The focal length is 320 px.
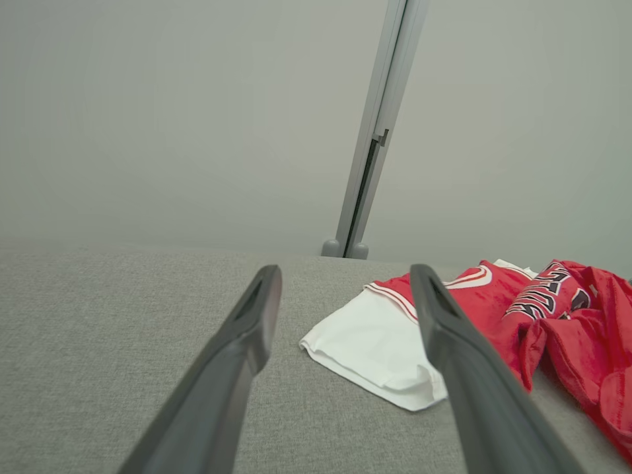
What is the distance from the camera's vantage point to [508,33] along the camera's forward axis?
0.59m

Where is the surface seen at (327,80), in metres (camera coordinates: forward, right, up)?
(0.603, 0.023, 0.287)

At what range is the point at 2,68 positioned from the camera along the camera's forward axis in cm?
54.2

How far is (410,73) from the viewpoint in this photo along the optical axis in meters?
0.61

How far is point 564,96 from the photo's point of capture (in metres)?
0.65

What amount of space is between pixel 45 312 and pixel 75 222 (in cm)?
49.1

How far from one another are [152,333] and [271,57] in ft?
1.66

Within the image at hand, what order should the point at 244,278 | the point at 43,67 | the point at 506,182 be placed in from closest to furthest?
the point at 244,278 → the point at 43,67 → the point at 506,182

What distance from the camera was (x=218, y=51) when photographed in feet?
1.86

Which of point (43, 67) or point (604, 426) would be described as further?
point (43, 67)

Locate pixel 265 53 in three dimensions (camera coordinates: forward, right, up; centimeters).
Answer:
(57.4, -8.5, 31.3)

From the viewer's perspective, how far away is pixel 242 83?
1.938 feet

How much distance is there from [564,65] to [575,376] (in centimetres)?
69.0

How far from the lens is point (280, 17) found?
0.55 m

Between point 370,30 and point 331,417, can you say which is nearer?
point 331,417

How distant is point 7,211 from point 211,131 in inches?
16.15

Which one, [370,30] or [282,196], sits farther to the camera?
[282,196]

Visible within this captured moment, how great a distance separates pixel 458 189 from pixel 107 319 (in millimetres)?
700

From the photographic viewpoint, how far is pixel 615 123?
0.69 meters

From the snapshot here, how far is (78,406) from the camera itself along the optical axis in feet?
0.63

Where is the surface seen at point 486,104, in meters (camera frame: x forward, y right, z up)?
(0.646, 0.355, 0.278)

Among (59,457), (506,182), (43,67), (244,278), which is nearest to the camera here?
(59,457)

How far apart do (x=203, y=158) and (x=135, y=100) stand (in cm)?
14.0
